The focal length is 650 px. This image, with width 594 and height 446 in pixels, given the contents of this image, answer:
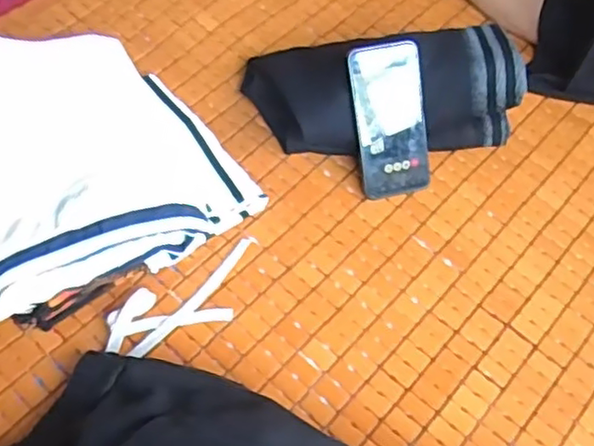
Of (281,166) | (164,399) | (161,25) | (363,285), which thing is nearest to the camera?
(164,399)

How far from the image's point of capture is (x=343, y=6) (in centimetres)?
90.6

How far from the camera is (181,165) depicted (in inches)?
27.82

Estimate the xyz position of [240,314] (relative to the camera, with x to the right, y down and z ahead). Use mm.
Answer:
(-57, 93, 658)

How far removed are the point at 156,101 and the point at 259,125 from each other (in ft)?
0.407

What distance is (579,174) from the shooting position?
2.474ft

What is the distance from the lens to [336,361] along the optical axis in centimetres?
62.9

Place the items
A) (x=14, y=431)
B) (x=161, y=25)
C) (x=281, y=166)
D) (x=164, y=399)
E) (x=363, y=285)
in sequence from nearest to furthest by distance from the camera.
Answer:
(x=164, y=399)
(x=14, y=431)
(x=363, y=285)
(x=281, y=166)
(x=161, y=25)

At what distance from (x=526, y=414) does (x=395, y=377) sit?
128 mm

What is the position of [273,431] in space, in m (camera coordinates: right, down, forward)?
(-0.018, 0.159, 0.492)

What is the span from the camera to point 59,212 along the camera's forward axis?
591 millimetres

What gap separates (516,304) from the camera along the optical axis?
2.169 ft

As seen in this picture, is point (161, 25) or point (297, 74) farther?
point (161, 25)

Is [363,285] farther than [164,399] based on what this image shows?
Yes

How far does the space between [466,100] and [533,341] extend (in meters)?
0.268

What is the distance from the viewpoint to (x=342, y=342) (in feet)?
2.099

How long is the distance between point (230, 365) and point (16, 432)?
0.194 meters

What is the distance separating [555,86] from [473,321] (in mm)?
357

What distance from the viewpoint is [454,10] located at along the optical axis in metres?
0.907

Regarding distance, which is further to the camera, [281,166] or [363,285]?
[281,166]

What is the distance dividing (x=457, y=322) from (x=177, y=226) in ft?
0.969

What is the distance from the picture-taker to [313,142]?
0.711 meters

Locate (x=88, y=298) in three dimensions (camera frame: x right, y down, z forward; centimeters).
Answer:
(-20.6, 7.6, 66.4)
